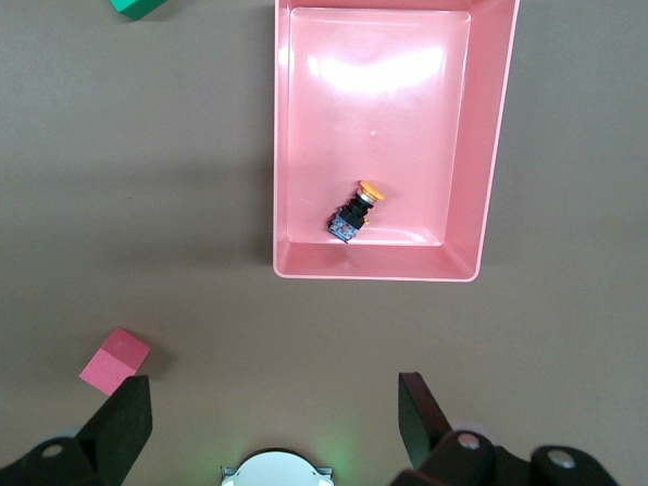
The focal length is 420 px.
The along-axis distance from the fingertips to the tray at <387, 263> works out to 37 cm.
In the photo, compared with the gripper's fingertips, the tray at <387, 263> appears higher.
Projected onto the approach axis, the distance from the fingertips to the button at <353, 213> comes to 39 cm.
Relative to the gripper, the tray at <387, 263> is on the right.
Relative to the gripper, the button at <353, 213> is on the right.
